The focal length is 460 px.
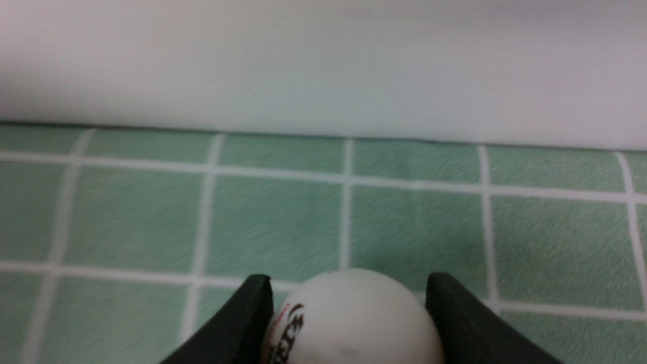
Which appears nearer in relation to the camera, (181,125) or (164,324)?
(164,324)

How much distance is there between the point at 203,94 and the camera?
0.145 metres

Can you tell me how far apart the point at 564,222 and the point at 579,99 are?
0.126ft

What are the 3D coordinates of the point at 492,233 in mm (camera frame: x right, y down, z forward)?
(50, 13, 144)

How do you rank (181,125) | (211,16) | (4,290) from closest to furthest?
(211,16) < (4,290) < (181,125)

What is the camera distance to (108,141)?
0.506 ft

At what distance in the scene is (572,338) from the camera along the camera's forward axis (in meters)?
0.132

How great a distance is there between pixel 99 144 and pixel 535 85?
0.139m

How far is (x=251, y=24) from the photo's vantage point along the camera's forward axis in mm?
116

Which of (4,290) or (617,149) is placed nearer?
(4,290)

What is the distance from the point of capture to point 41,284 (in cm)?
13.6

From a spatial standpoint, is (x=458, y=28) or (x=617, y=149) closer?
(x=458, y=28)

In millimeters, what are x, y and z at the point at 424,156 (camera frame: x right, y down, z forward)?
(31, -11, 154)

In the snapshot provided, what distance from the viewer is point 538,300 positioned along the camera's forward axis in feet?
0.447

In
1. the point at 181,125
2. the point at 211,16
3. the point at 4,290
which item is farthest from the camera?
the point at 181,125

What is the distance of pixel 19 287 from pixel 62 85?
0.063 metres

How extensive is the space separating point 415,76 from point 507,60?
0.025 meters

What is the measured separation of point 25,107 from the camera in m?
0.154

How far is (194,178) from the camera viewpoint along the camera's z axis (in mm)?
150

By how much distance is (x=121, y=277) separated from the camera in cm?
13.7

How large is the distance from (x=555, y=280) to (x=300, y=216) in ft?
0.262

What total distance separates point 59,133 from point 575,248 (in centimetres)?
17.2

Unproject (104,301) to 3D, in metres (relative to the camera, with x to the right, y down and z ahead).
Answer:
(-0.066, 0.032, 0.134)
